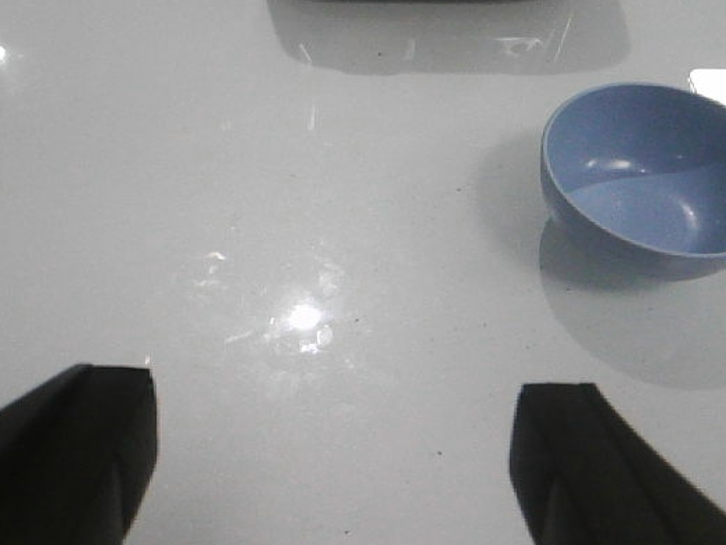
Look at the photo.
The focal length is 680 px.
Is the separation between the spot at <480, 4> and the camera under 77 cm? Return a boolean. -> True
How far is the spot at <582, 54> from me, looking through this camera? -> 52.6 cm
If you stretched a string from the spot at <721, 333> straight to the spot at <241, 388>, how long would it be? -> 26.4 cm
For this image, determine the depth of the spot at <241, 388>. -> 35.3 cm
How much farther off is the spot at <24, 169> than the spot at <139, 304>? -> 5.8 cm
Looking at this photo, what's the depth of the spot at <721, 333>? -> 38.3 cm
